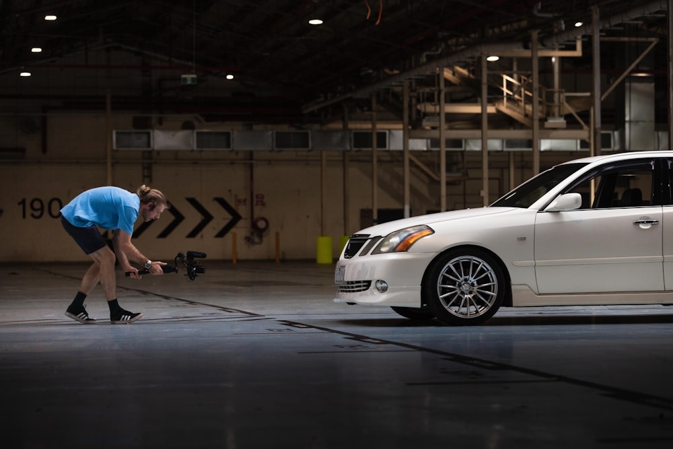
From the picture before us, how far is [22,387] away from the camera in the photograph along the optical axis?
5.63 meters

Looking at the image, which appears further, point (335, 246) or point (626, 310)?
point (335, 246)

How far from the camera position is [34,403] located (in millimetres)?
5094

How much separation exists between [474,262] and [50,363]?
4000mm

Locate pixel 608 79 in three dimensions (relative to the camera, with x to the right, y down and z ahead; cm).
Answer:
(912, -486, 3441)

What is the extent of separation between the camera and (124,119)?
34.1m

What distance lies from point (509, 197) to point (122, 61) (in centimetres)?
2630

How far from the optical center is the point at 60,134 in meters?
33.9

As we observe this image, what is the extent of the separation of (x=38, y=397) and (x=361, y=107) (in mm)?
27363

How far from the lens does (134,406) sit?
16.4 ft

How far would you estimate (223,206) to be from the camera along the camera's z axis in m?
34.4

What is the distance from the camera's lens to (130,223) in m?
9.44

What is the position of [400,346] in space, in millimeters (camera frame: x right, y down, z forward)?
(471, 901, 7582)

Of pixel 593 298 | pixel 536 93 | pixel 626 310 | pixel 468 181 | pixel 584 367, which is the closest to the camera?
pixel 584 367

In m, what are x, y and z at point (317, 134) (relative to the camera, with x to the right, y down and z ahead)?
(-0.58, -2.73, 31.23)

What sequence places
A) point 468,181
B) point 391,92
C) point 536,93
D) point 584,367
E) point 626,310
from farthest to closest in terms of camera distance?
point 468,181 → point 391,92 → point 536,93 → point 626,310 → point 584,367

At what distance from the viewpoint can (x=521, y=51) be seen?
22.1 meters

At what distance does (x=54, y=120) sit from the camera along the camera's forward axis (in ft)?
111

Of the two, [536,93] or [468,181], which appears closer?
[536,93]

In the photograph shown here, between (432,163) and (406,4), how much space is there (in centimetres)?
1436

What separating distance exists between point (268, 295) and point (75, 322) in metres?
4.69

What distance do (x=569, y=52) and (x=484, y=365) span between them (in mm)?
17550

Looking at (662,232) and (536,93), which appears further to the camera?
(536,93)
